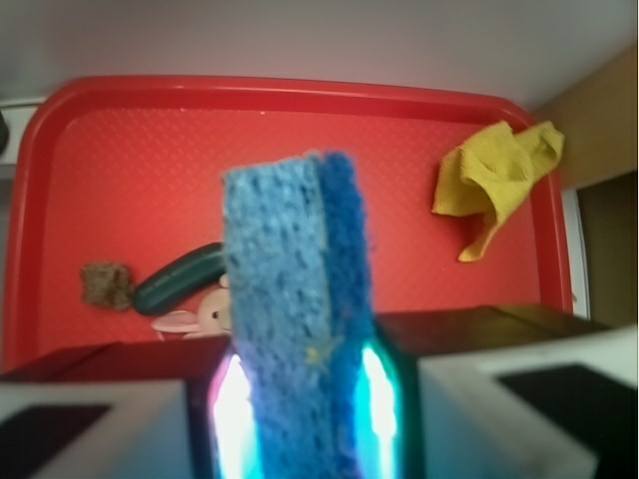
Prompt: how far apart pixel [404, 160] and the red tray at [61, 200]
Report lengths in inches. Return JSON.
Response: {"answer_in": 10.0}

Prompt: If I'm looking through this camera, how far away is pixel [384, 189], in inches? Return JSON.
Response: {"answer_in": 10.0}

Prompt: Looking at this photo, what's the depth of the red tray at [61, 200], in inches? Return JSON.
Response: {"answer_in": 8.6}

